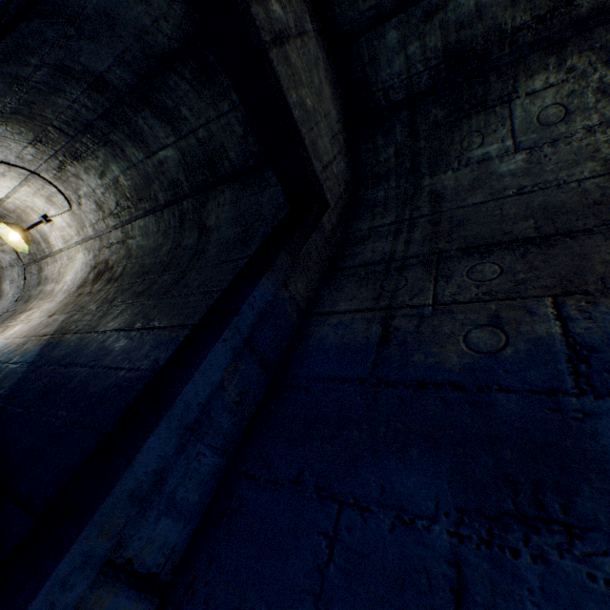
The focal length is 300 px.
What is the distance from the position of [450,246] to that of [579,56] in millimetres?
1135

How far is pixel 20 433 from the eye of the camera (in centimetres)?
166

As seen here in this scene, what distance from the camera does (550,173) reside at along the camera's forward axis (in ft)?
4.37

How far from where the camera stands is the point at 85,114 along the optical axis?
2.63m

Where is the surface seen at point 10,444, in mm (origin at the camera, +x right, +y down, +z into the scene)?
(-1554, 738, 1612)

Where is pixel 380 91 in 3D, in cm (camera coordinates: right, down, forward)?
(47, -132, 188)

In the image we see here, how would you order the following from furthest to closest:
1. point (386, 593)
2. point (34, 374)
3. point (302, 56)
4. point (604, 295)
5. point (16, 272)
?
point (16, 272), point (34, 374), point (302, 56), point (604, 295), point (386, 593)

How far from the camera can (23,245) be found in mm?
4016

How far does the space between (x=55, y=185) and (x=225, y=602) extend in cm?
446

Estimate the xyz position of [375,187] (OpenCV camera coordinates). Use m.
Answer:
(0.43, -0.73, 1.89)

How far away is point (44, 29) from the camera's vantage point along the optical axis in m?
1.81

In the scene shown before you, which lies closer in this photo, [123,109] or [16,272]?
[123,109]

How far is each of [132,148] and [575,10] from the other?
128 inches

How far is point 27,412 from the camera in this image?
183 centimetres

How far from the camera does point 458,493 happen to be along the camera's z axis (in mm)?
641

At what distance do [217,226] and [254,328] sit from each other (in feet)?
6.12

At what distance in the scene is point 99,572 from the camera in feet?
2.07

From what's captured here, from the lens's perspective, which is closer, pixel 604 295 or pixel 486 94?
pixel 604 295

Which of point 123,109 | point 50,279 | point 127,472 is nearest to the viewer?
point 127,472

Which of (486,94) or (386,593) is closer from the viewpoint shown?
(386,593)

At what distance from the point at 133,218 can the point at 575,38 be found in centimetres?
374

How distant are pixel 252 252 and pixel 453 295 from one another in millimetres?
1492

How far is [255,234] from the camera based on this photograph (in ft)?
7.66
